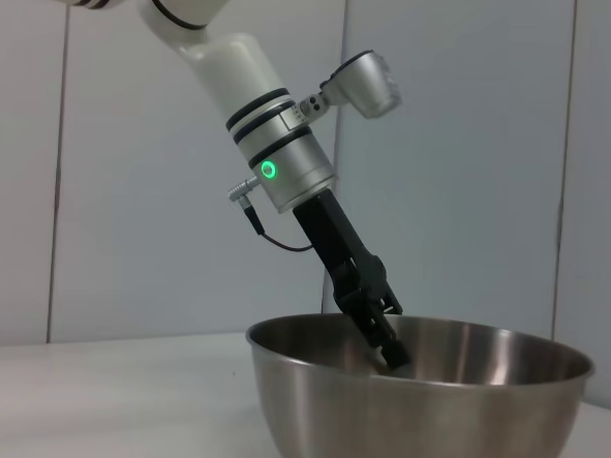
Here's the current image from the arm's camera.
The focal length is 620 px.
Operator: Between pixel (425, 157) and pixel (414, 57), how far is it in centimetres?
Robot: 14.2 cm
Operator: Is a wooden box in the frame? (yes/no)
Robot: no
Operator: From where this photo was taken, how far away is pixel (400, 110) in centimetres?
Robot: 88.5 cm
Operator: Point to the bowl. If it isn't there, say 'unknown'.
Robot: (423, 416)
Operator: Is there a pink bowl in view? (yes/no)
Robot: no
